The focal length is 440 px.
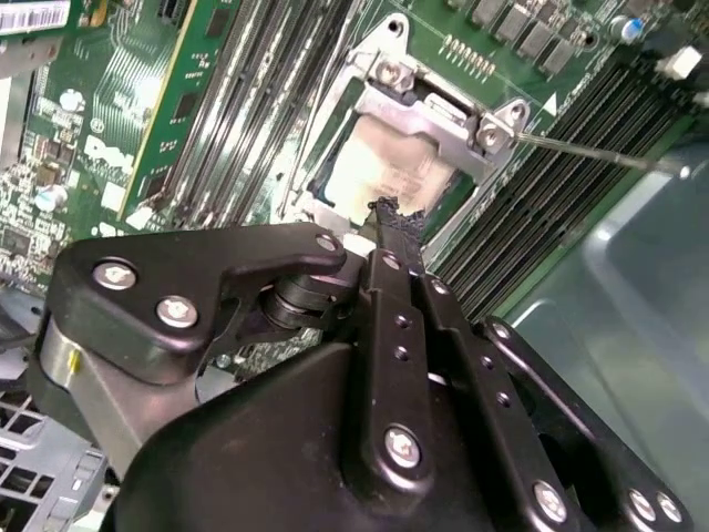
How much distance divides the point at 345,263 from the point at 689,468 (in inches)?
4.47

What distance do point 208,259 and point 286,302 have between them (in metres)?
0.027

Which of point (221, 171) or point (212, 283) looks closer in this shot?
point (212, 283)

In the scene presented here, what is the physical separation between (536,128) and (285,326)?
12.8 cm

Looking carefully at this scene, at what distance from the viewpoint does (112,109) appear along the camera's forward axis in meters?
0.168

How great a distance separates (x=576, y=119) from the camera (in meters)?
0.165

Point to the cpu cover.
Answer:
(438,111)

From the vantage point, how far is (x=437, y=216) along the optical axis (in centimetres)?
18.9

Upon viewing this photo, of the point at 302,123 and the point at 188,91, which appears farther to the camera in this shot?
the point at 302,123

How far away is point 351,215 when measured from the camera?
0.184 metres

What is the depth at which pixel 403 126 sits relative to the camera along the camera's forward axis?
0.159 m

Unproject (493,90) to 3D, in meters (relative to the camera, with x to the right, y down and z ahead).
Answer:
(0.053, -0.065, 0.164)

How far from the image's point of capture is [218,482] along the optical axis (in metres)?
0.053

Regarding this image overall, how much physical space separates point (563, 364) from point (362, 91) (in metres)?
0.134

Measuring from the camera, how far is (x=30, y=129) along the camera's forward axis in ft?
0.566

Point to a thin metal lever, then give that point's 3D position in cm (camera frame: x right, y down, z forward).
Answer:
(586, 153), at (7.0, -3.3, 13.1)

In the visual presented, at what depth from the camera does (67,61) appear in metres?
0.159

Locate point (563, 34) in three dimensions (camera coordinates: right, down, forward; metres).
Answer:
(0.074, -0.080, 0.153)

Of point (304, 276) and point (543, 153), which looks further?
point (543, 153)
